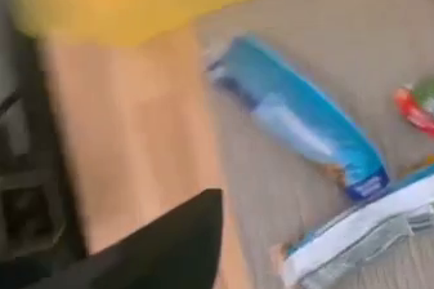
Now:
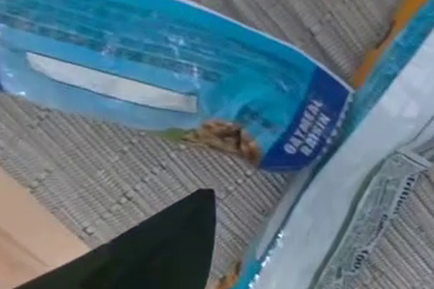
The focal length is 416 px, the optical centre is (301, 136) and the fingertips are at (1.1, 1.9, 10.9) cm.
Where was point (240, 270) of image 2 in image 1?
[302, 238]
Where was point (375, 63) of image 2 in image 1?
[406, 175]
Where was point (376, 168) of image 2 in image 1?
[388, 218]
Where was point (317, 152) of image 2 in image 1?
[367, 197]
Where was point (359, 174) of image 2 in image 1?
[379, 217]
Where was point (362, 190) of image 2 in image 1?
[377, 225]
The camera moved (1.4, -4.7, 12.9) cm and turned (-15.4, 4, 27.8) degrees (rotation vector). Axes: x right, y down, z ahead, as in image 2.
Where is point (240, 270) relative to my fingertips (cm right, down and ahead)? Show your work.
Match in image 1: (302, 238)
Lens distortion: small
Corrected for the turn = (302, 238) rotated by (15.4, -4, -27.8) degrees = (294, 123)
Shift in y = 123 - 270 = -147 px
Pixels from centre = 123 - 136 = -13 px
Depth = (focal length * move down - pixels from centre * move ahead) / shift = (416 * (-4.7) - (-13) * 12.9) / (-147) = (-1955.2 - (-167.7)) / (-147) = -1787.5 / (-147) = 12.2 cm
Right of the camera = (x - centre x) * depth / focal length = (240 - 301) * 12.2 / 416 = -1.8 cm
Down from the camera = (y - centre y) * depth / focal length = (270 - 136) * 12.2 / 416 = 3.9 cm
Offset = (right, down, depth) - fingertips = (-1.8, 3.9, 12.2) - (1.1, 1.9, 10.9) = (-2.9, 2.0, 1.3) cm
Is that point where the fingertips would close? no
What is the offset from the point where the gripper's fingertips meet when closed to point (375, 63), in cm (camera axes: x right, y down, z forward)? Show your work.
Match in image 1: (406, 175)
Lens distortion: small
Corrected for the turn = (406, 175) rotated by (15.4, -4, -27.8) degrees = (358, 19)
Shift in y = 19 - 63 = -44 px
Pixels from centre = 19 - 136 = -117 px
Depth = (focal length * move down - pixels from centre * move ahead) / shift = (416 * (-4.7) - (-117) * 12.9) / (-44) = (-1955.2 - (-1509.3)) / (-44) = -445.9 / (-44) = 10.1 cm
Right of the camera = (x - centre x) * depth / focal length = (375 - 301) * 10.1 / 416 = 1.8 cm
Down from the camera = (y - centre y) * depth / focal length = (63 - 136) * 10.1 / 416 = -1.8 cm
Offset = (right, down, depth) - fingertips = (1.8, -1.8, 10.1) - (1.1, 1.9, 10.9) = (0.7, -3.7, -0.8) cm
Is that point where the fingertips would close? no
